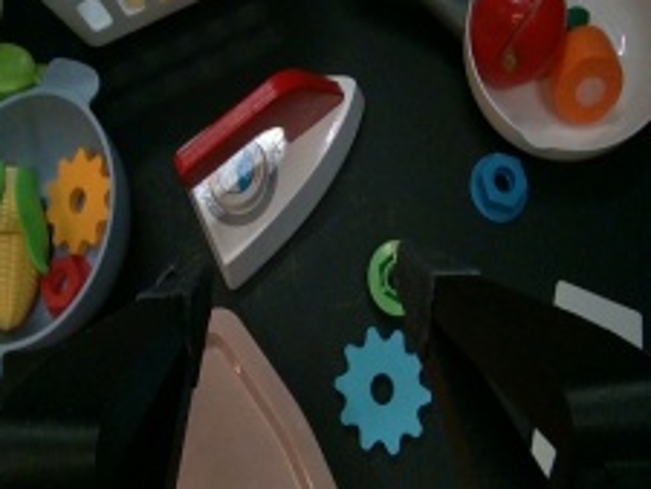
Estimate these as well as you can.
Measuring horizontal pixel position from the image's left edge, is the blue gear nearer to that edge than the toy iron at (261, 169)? No.
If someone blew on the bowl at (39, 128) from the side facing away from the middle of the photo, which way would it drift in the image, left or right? Right.
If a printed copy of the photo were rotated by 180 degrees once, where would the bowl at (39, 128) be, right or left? Right.
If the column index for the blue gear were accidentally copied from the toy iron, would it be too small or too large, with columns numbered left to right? Too small.
